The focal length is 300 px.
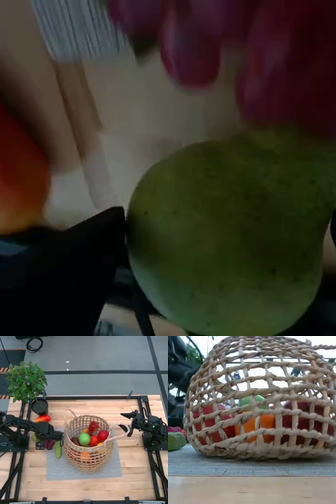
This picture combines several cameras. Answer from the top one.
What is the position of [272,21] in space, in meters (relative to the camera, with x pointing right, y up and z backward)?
(0.022, 0.031, -0.061)

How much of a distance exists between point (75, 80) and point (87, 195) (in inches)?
3.15

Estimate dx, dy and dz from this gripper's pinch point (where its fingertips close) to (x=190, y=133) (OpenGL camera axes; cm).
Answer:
(-1.4, 3.6, -2.9)

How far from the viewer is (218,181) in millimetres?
87

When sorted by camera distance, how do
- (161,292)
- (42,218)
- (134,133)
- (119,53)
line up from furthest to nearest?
(42,218)
(134,133)
(119,53)
(161,292)

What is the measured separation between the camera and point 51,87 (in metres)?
0.145

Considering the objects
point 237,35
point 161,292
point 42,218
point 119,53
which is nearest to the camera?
point 237,35

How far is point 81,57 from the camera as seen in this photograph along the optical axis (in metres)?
0.127

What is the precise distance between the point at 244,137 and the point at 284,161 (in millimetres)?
15

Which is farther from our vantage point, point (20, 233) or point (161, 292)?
point (20, 233)

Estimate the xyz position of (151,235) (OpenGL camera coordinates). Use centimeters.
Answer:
(-0.5, -2.1, -9.4)

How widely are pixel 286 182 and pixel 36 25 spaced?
0.372ft

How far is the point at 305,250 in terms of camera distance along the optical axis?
86 mm

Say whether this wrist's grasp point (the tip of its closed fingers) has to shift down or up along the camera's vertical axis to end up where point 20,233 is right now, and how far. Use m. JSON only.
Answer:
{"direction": "down", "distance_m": 0.029}

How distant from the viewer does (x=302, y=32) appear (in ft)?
0.195

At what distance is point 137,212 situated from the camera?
0.099 metres

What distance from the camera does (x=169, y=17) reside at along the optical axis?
7.4cm

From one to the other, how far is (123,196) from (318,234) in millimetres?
120

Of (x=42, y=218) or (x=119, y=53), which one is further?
(x=42, y=218)

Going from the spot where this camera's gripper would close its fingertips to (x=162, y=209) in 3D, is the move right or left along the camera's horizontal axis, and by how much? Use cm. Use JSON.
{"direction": "left", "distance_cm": 2.5}

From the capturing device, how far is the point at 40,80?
144mm

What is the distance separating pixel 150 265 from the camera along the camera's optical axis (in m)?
0.095

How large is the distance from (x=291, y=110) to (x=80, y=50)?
90 mm

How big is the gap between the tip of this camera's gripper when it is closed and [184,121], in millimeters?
51

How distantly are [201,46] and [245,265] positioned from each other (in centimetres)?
6.0

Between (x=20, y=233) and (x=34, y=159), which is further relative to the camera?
(x=20, y=233)

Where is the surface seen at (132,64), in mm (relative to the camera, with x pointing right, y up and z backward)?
(-14, 41, -123)
